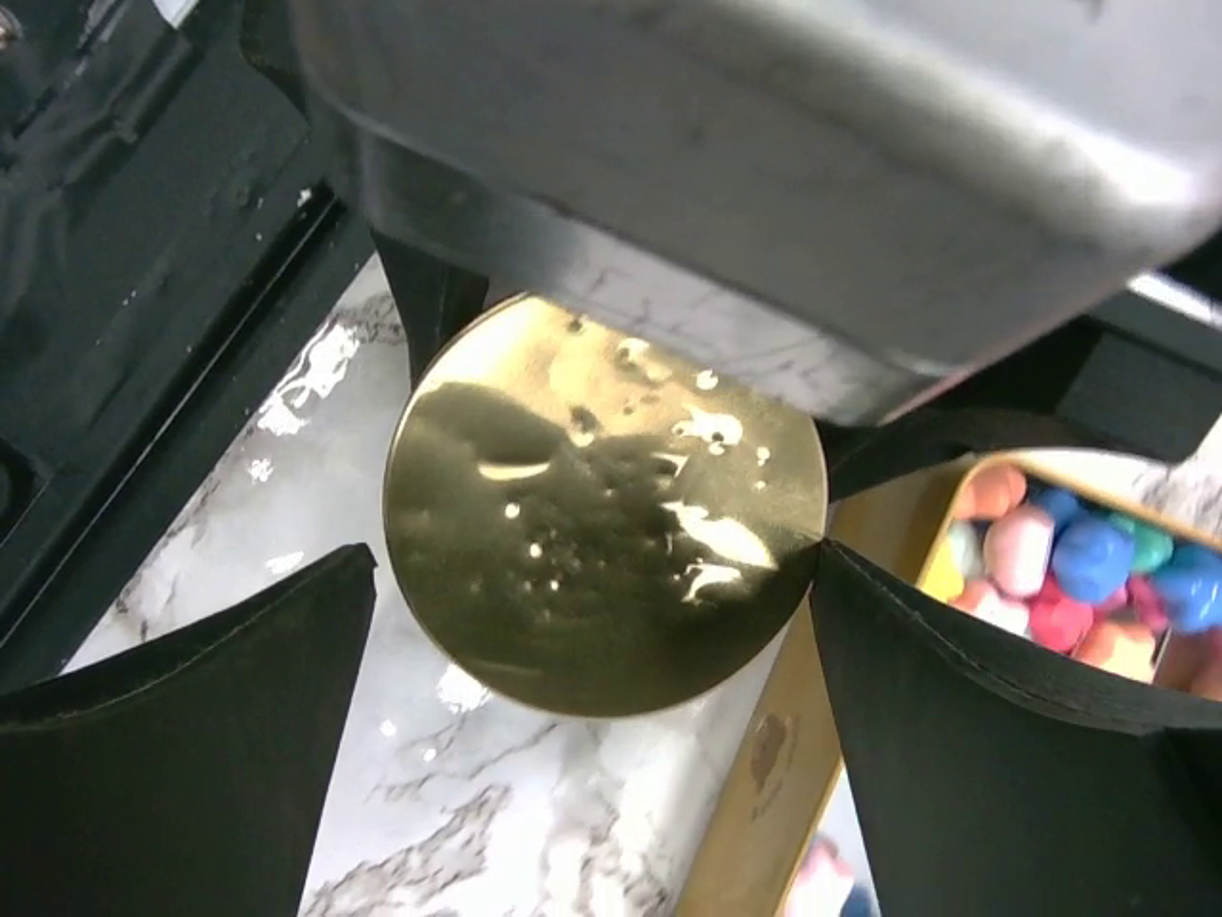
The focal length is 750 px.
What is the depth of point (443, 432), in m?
0.130
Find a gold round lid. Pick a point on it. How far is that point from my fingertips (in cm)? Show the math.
Where the fingertips would meet: pixel (585, 562), depth: about 14.9 cm
Gold round lid: pixel (604, 511), depth: about 13.5 cm
Ahead = object depth - fingertip depth = 13.5 - 14.9 = -1.4 cm
Right of the fingertips: about 0.4 cm
Down from the fingertips: about -1.1 cm
Straight-line distance = sqrt(ahead^2 + right^2 + down^2) = sqrt((-1.4)^2 + 0.4^2 + (-1.1)^2) = 1.8 cm
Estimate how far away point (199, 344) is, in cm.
19.0
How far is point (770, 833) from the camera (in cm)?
18.7
